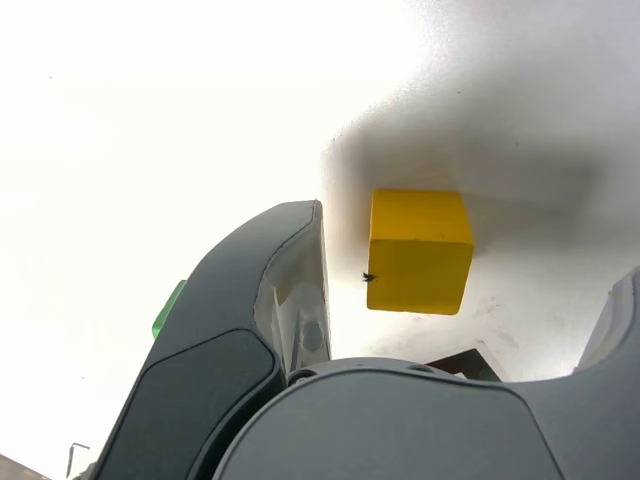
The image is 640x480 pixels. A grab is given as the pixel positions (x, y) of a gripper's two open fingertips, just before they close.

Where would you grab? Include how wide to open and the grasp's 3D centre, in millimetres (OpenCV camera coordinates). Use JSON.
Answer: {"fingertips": [[344, 233], [482, 240]], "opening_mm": 64, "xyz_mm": [45, -2, 184]}

